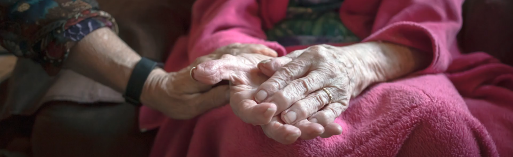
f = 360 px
Do you know how wide the black wristwatch is (m)?
about 0.02 m

what length is the black wristwatch
Give it in m.
about 0.06 m

How far does the black wristwatch lie from the point of view of this shot (m)?
about 0.47 m

